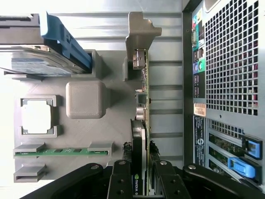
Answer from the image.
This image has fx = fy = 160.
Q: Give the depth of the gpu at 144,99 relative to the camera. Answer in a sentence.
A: The camera is separated from the gpu at 144,99 by 14.6 cm.
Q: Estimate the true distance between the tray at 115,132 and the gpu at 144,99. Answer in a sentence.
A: The vector from the tray at 115,132 to the gpu at 144,99 has a length of 13.6 cm.
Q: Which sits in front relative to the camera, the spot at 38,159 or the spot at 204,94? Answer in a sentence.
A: Of the two, the spot at 38,159 and the spot at 204,94, the one nearest the camera is the spot at 204,94.
